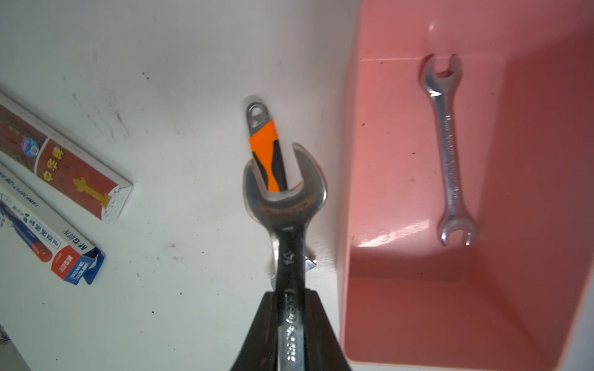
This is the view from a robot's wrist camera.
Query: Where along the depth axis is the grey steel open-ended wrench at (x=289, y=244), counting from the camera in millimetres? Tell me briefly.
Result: 88 millimeters from the camera.
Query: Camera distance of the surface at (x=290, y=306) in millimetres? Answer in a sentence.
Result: It's about 81 millimeters away.
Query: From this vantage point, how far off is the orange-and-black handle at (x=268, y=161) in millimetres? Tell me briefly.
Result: 200 millimeters.
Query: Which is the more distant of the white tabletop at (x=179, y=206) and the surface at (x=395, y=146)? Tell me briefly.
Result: The white tabletop at (x=179, y=206).
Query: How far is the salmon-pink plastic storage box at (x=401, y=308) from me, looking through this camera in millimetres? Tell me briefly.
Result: Approximately 205 millimeters.
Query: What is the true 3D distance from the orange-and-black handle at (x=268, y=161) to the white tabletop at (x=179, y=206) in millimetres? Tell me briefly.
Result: Estimated: 117 millimeters.
